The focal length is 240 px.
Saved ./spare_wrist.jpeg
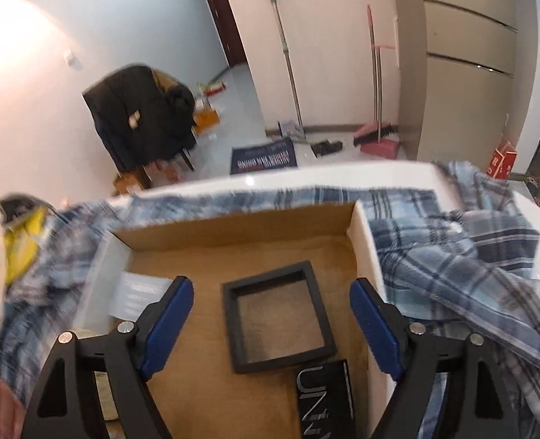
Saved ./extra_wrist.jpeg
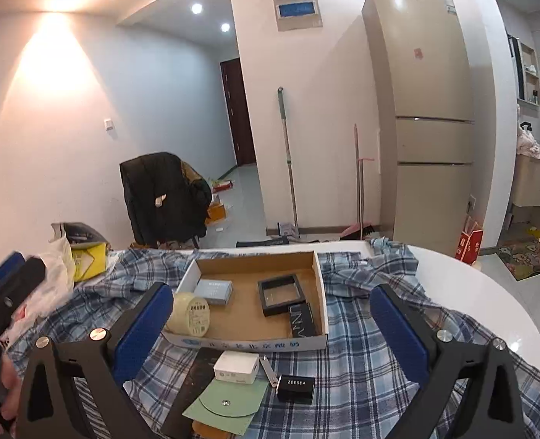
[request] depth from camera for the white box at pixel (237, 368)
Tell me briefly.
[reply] Close to 242 mm.
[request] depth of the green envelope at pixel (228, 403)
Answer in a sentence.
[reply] It's 199 mm away.
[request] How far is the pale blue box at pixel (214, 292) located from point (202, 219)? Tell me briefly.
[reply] Close to 1380 mm.
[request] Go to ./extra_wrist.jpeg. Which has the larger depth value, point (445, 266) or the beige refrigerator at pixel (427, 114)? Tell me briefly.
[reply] Farther: the beige refrigerator at pixel (427, 114)
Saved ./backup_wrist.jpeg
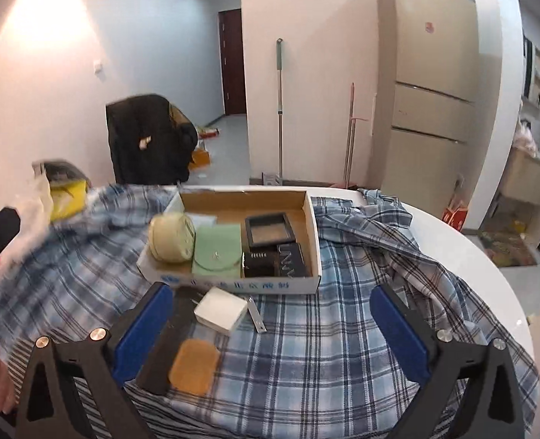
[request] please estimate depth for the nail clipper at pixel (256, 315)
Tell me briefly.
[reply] Roughly 263 mm from the viewpoint.
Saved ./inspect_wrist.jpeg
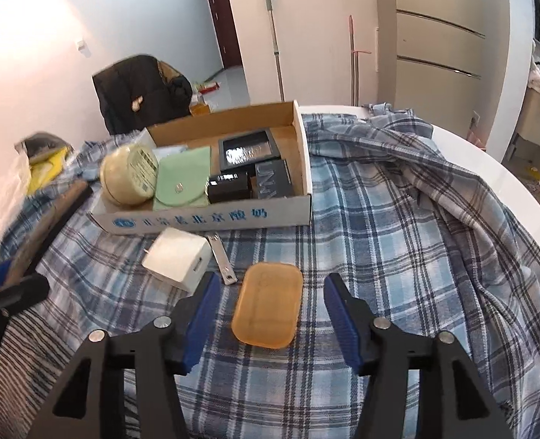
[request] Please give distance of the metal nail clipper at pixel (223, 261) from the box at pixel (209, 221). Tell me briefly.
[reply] Estimated: 40 mm.
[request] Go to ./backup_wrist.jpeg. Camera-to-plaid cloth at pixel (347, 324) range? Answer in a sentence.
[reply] The camera is 250 mm from the plaid cloth at pixel (347, 324).
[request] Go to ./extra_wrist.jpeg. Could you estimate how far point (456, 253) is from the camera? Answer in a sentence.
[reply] I'd say 1226 mm.
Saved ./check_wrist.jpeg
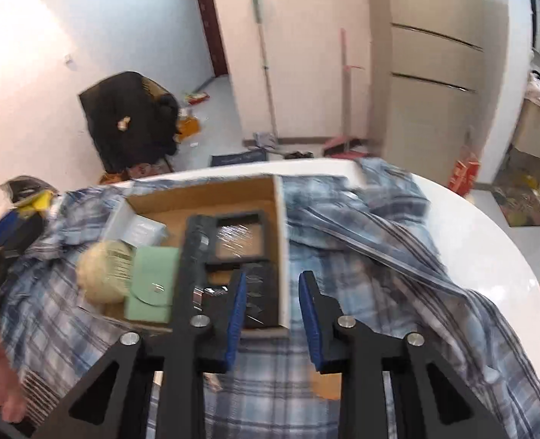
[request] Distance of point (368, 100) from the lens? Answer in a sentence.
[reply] Point (368, 100) sits about 1331 mm away.
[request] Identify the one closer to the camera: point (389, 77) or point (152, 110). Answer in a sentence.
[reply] The nearer one is point (389, 77).
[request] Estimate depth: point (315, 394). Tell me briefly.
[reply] About 160 mm.
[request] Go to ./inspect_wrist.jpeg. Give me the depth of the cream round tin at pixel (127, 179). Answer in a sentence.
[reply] I'd say 216 mm.
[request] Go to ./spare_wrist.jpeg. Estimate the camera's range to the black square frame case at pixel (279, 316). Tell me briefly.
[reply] Roughly 163 mm from the viewpoint.
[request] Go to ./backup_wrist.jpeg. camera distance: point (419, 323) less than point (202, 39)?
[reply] yes
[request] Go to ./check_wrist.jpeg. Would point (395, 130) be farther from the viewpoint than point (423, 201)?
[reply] yes
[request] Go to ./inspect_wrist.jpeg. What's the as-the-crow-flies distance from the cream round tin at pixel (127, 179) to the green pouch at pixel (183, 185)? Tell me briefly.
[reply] Best guess: 64 mm.
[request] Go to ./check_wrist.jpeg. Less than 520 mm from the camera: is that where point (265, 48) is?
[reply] no
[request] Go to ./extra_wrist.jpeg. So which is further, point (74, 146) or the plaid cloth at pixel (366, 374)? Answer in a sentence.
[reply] My answer is point (74, 146).
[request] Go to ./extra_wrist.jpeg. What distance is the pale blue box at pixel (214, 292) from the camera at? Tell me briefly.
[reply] Approximately 390 mm.
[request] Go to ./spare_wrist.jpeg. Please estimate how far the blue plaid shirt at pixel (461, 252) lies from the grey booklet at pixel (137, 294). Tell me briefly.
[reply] Roughly 269 mm.
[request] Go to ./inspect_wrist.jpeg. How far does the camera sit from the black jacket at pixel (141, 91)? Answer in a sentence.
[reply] The depth is 1143 mm.
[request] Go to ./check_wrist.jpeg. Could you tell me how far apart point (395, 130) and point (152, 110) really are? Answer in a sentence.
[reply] I'd say 1385 mm.
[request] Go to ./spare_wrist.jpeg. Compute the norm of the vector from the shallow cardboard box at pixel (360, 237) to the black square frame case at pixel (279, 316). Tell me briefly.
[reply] approx 81 mm
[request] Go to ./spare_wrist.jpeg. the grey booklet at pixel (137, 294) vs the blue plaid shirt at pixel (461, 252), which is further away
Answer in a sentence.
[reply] The grey booklet is further away.
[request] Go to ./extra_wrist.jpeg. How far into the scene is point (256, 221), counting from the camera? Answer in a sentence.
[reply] Point (256, 221) sits about 2339 mm away.
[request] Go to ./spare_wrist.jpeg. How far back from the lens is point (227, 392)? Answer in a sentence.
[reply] The camera is 134 mm from point (227, 392).
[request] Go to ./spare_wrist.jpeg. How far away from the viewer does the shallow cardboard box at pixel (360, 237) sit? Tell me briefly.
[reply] Approximately 152 mm.
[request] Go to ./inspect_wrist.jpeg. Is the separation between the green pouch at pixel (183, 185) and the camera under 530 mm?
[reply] yes
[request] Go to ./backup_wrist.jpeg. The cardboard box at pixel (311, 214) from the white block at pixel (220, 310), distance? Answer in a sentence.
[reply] I'd say 194 mm.
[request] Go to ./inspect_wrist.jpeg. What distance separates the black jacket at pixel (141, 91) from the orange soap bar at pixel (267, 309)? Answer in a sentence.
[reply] I'd say 1542 mm.
